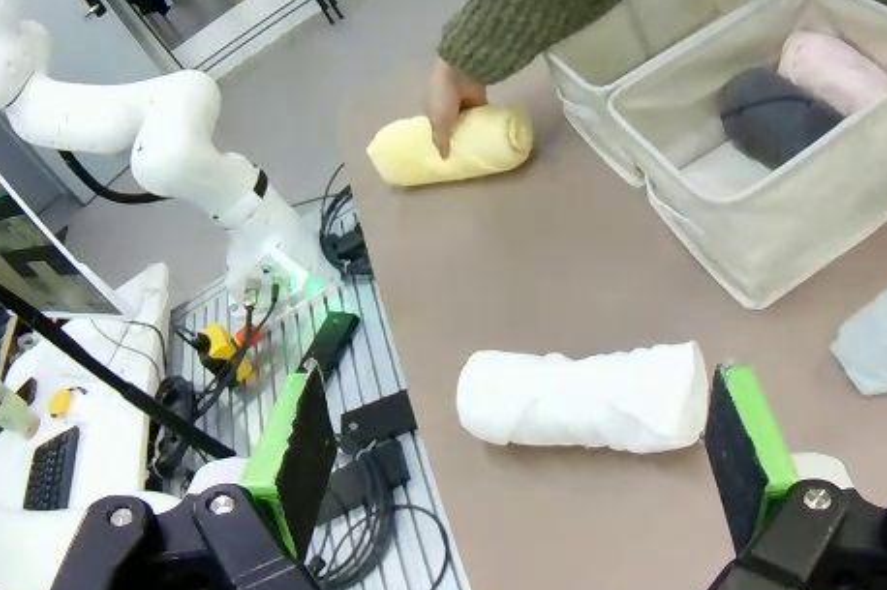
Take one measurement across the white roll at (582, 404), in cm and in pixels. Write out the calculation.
Real size ≈ 7.2 cm
Endpoints: (581, 360), (584, 446)
Size in the image = √((584 - 581)² + (446 - 360)²) = 86 px
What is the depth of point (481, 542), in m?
0.57
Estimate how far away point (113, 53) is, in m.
3.93
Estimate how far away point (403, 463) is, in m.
0.83
